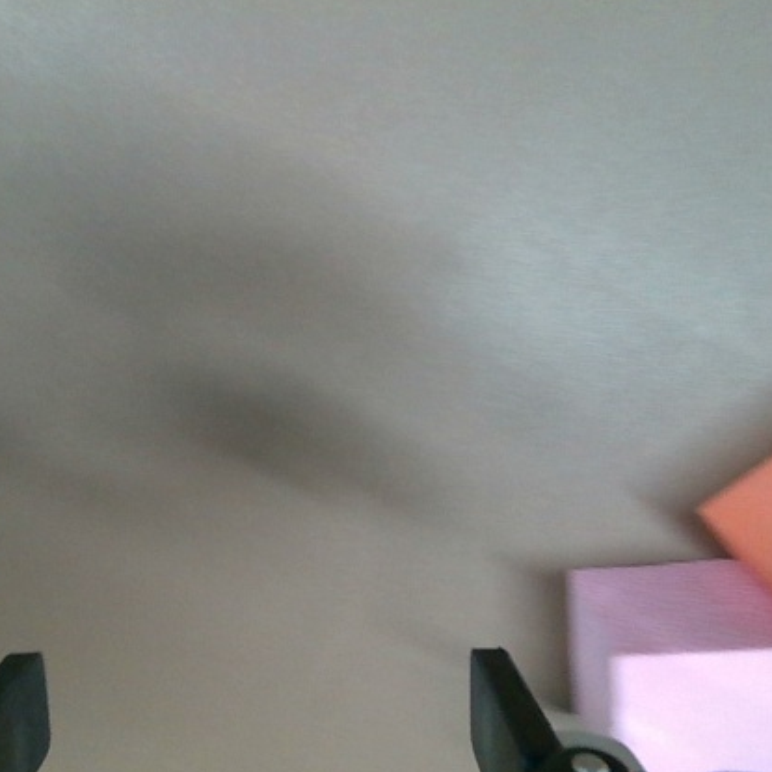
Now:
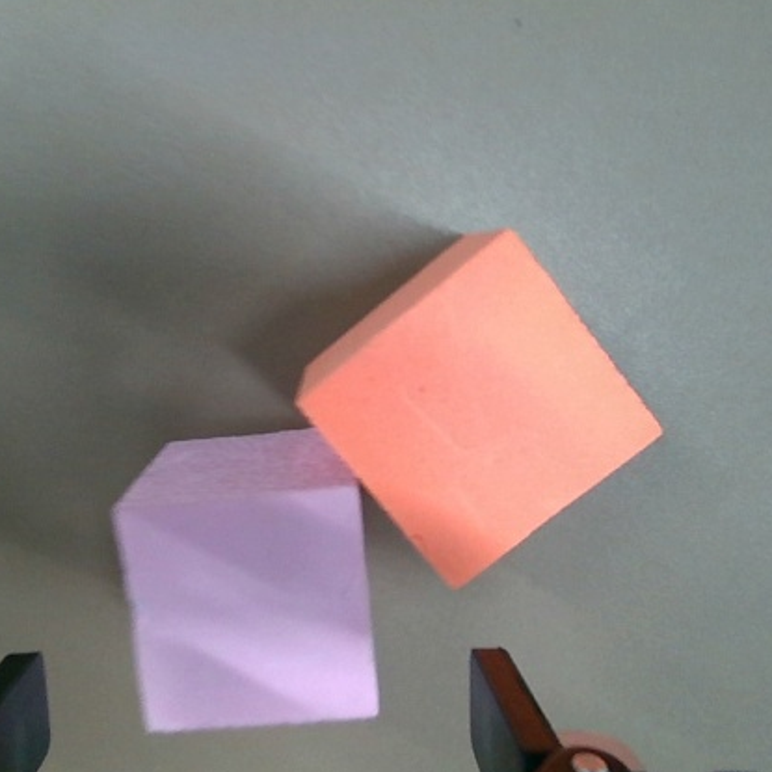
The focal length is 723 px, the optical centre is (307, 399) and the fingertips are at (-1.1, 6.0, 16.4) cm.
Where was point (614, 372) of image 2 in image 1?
out of view
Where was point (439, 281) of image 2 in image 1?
out of view
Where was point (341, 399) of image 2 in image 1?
out of view
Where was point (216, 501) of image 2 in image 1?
[705, 655]
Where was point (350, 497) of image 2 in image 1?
out of view
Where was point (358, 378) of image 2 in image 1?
out of view
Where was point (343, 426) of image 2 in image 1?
out of view
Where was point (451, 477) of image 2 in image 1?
out of view
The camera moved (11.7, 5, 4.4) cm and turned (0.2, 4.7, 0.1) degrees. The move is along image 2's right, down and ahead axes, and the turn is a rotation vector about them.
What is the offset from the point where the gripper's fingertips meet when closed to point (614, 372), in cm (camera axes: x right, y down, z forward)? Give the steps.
In image 1: out of view, so can't triangulate
Depth ~ 15.4 cm
Right of the camera = (x - centre x) * depth / focal length = (614 - 307) * 15.4 / 723 = 6.5 cm
Down from the camera = (y - centre y) * depth / focal length = (372 - 399) * 15.4 / 723 = -0.6 cm
From the fingertips = (right, down, depth) - fingertips = (6.5, -0.6, 15.4) - (-1.1, 6.0, 16.4) = (7.6, -6.6, -1.0) cm
Between the fingers? no
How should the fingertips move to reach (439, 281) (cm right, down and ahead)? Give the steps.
In image 1: out of view, so can't triangulate
Depth ~ 15.9 cm
Right of the camera = (x - centre x) * depth / focal length = (439 - 307) * 15.9 / 723 = 2.9 cm
Down from the camera = (y - centre y) * depth / focal length = (281 - 399) * 15.9 / 723 = -2.6 cm
From the fingertips = (right, down, depth) - fingertips = (2.9, -2.6, 15.9) - (-1.1, 6.0, 16.4) = (4.0, -8.6, -0.5) cm
Between the fingers? no
